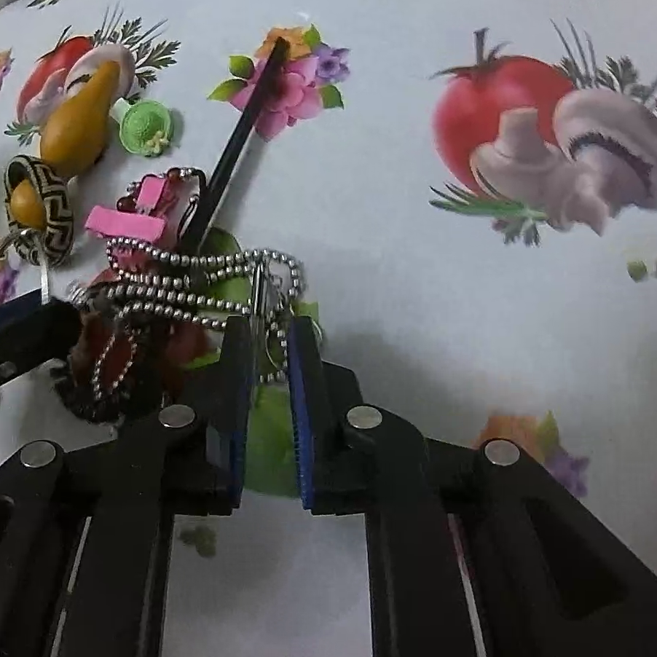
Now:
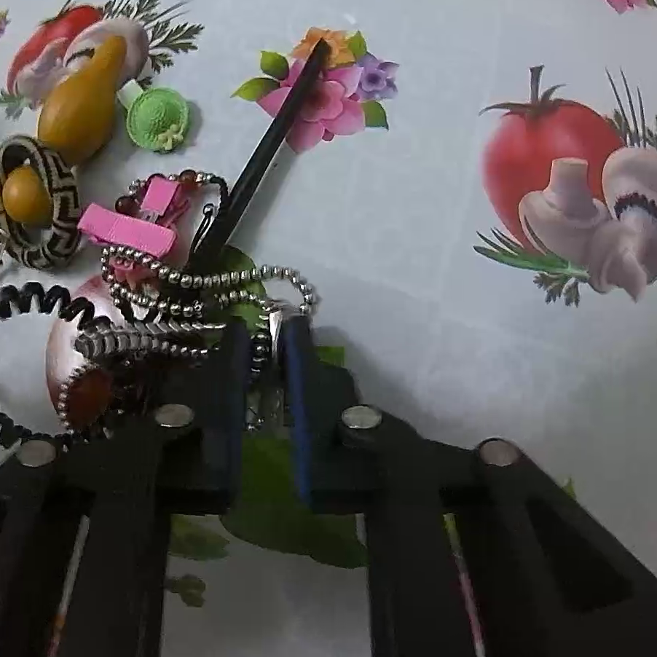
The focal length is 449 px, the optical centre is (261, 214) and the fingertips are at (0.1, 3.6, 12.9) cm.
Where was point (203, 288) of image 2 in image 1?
[191, 265]
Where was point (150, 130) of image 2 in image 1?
[139, 138]
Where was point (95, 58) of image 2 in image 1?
[90, 83]
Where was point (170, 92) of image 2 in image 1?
[154, 103]
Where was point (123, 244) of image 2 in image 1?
[122, 235]
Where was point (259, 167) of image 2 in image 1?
[232, 157]
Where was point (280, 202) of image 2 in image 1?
[255, 185]
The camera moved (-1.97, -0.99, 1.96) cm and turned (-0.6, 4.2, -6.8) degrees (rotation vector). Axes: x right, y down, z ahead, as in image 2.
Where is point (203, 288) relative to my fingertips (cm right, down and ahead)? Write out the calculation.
Same point in image 1: (191, 265)
Lens distortion: small
Corrected for the turn = (191, 265) rotated by (0.6, -4.2, 6.8) degrees = (152, 250)
Disparity in x = 152 - 203 = -51 px
Pixels from centre = 152 - 261 = -109 px
Depth = (focal length × move right - pixels from centre × move ahead) / disparity = (449 × (-1.97) - (-109) × 1.96) / (-51) = (-884.53 - (-213.64)) / (-51) = -670.89 / (-51) = 13.2 cm
Right of the camera = (x - centre x) × depth / focal length = (203 - 261) × 13.2 / 449 = -1.7 cm
Down from the camera = (y - centre y) × depth / focal length = (288 - 214) × 13.2 / 449 = 2.2 cm
Offset = (right, down, depth) - fingertips = (-1.7, 2.2, 13.2) - (0.1, 3.6, 12.9) = (-1.8, -1.4, 0.3) cm
Between the fingers? maybe
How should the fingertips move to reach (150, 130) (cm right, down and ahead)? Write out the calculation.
Same point in image 1: (139, 138)
Lens distortion: small
Corrected for the turn = (139, 138) rotated by (0.6, -4.2, 6.8) degrees = (113, 115)
Disparity in x = 113 - 150 = -37 px
Pixels from centre = 113 - 261 = -148 px
Depth = (focal length × move right - pixels from centre × move ahead) / disparity = (449 × (-1.97) - (-148) × 1.96) / (-37) = (-884.53 - (-290.08)) / (-37) = -594.45 / (-37) = 16.1 cm
Right of the camera = (x - centre x) × depth / focal length = (150 - 261) × 16.1 / 449 = -4.0 cm
Down from the camera = (y - centre y) × depth / focal length = (130 - 214) × 16.1 / 449 = -3.0 cm
Offset = (right, down, depth) - fingertips = (-4.0, -3.0, 16.1) - (0.1, 3.6, 12.9) = (-4.1, -6.6, 3.2) cm
Between the fingers? no
